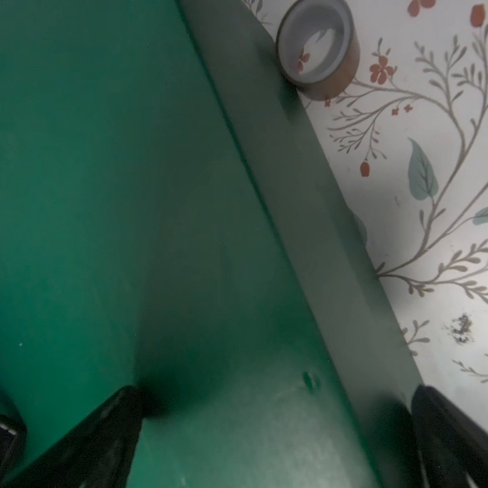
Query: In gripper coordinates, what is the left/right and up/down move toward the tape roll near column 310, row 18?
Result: The gripper should go 1.6 centimeters right and 12.5 centimeters up.
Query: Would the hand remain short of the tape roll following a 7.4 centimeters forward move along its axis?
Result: Yes.
